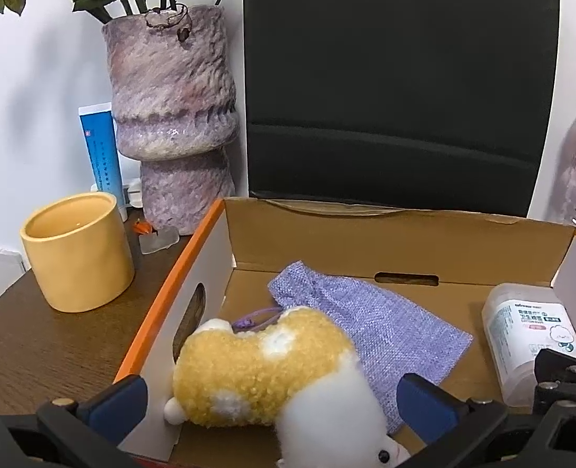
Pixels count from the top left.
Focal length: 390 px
What's the z-distance of the fuzzy purple vase at <171, 117> from the camera (inches)?

13.7 in

Find the distance between the open cardboard box at <166, 306> and the blue tube at <100, 159>. Use inches.

11.4 in

The point at <421, 156> — depth (inches)?

12.1 in

How much farther than the yellow-and-white plush toy at <271, 380> is the point at <96, 348> from the camera (inches)?

3.3 in

More than 20 in between the camera and the yellow cup at <77, 248>?

No

Is the open cardboard box at <166, 306> or the purple cloth pouch at <371, 327> the nearer one?

The open cardboard box

How far away does the point at <52, 9> sit from the point where this was shot (inches)?

17.1 in

